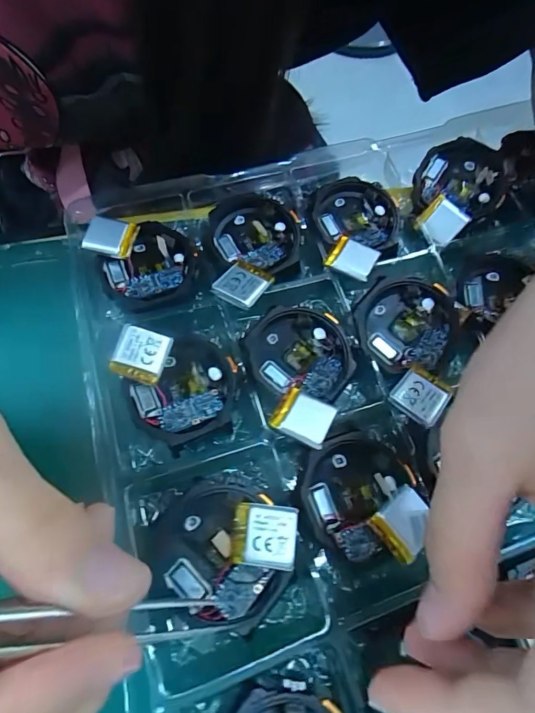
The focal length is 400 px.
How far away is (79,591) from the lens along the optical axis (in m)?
0.08

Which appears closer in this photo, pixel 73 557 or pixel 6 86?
pixel 73 557

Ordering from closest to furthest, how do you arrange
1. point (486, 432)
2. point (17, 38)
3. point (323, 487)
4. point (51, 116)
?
point (486, 432)
point (323, 487)
point (17, 38)
point (51, 116)

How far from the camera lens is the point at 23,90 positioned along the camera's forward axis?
21.9cm

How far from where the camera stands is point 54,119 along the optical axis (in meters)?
0.25

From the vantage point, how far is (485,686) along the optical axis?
8.4cm

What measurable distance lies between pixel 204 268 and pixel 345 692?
0.18 m

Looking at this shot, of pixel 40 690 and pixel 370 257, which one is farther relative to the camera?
pixel 370 257

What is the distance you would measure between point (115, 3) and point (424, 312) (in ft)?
0.69

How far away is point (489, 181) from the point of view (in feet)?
0.73

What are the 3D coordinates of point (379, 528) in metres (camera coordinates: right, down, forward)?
(0.044, 0.067, 0.156)

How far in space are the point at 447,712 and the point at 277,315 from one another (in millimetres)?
150

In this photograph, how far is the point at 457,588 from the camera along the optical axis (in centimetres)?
10.4

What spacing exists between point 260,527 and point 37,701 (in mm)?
86

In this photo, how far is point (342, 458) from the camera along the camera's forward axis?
17.8 cm

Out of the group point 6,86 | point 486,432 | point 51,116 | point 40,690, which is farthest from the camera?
point 51,116

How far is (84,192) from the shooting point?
32.1 cm

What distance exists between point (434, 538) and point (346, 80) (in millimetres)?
398

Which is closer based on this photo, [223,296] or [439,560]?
[439,560]

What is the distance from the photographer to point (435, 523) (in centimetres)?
11.1

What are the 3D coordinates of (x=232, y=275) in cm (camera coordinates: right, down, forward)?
(-1.7, -3.9, 19.1)

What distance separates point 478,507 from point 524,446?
2.1cm

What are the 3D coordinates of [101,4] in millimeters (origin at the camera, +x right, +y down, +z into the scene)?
(-79, -167, 190)
